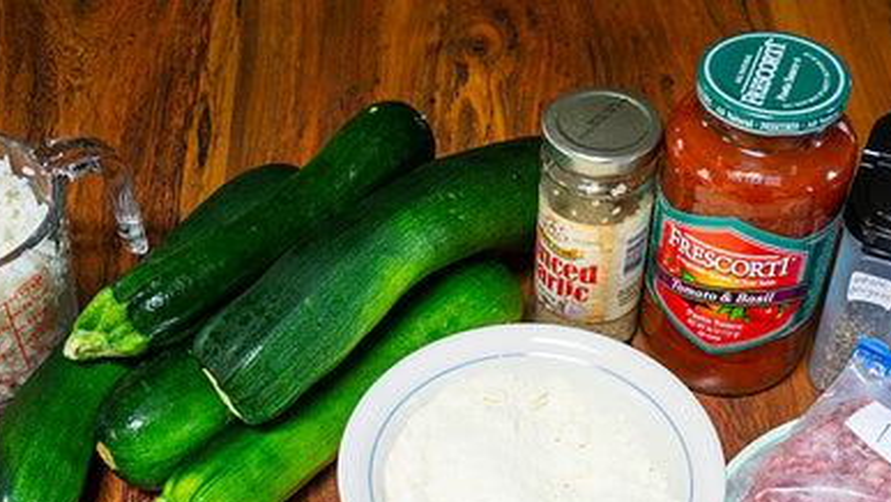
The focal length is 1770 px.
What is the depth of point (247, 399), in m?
0.805
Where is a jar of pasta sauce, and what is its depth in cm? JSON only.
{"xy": [747, 213], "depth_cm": 79.1}
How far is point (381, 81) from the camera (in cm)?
104.3
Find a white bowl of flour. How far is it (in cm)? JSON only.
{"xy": [532, 477], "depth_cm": 81.9}
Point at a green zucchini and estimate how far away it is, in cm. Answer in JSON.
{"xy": [316, 420], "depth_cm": 83.8}
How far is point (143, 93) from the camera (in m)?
1.040
